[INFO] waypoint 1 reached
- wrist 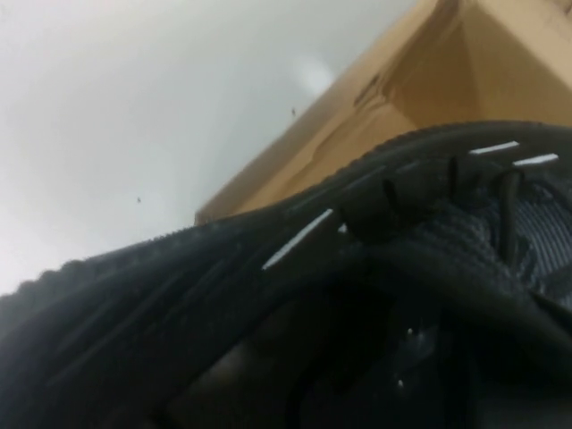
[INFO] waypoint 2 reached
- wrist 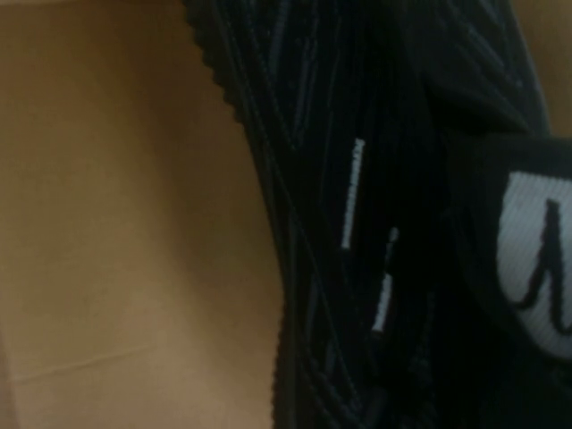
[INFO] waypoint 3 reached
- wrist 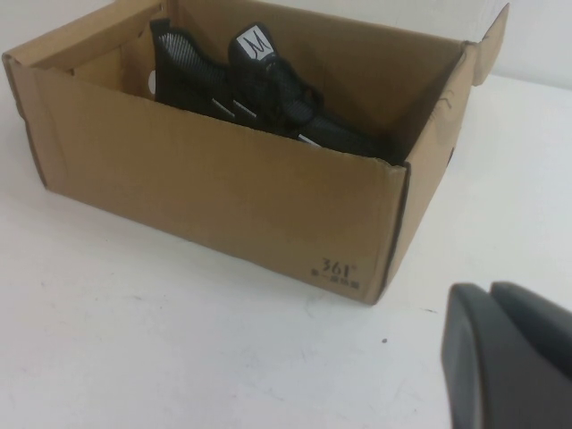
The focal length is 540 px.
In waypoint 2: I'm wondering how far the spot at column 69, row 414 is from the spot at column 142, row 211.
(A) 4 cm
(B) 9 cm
B
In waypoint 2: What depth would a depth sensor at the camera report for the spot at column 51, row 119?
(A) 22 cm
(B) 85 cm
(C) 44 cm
A
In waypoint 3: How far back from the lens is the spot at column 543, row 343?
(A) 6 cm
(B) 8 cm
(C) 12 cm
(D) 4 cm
B
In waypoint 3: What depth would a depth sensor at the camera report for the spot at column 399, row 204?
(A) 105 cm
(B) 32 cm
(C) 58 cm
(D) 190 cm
B
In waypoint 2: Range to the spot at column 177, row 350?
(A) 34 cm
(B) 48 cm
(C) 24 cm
C
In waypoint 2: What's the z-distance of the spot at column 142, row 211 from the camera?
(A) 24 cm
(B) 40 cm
A
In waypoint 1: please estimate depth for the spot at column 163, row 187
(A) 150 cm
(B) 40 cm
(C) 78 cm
B
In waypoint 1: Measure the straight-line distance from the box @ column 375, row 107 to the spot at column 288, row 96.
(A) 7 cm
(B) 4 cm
A
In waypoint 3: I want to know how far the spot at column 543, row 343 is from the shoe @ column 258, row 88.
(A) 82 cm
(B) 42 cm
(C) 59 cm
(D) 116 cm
B
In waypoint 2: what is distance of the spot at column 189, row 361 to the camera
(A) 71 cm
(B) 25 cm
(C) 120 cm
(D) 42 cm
B
